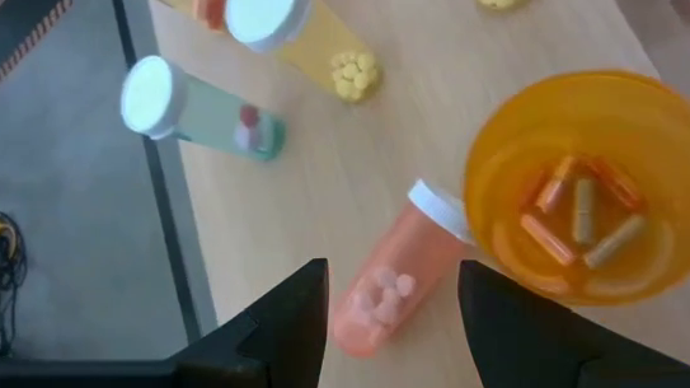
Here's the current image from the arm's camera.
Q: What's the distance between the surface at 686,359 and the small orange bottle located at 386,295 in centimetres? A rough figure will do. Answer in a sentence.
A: The 3D distance between the surface at 686,359 and the small orange bottle located at 386,295 comes to 9 cm.
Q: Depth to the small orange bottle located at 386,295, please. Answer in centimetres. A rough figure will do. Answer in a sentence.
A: Looking through the camera, the small orange bottle located at 386,295 is about 14 cm away.
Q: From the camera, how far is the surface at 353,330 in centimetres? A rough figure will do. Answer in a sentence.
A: The estimated depth of the surface at 353,330 from the camera is 15 cm.
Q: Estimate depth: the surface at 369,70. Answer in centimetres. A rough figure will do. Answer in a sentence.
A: Looking through the camera, the surface at 369,70 is about 16 cm away.
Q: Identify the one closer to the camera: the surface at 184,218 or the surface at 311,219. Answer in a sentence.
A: Comparing the surface at 184,218 and the surface at 311,219, the smaller distance from the camera belongs to the surface at 311,219.
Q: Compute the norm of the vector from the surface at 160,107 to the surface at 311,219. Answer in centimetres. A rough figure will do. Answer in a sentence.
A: The distance from the surface at 160,107 to the surface at 311,219 is 7 cm.
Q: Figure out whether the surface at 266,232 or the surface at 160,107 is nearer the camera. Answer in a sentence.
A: Out of the surface at 160,107 and the surface at 266,232, closest to the camera is the surface at 160,107.
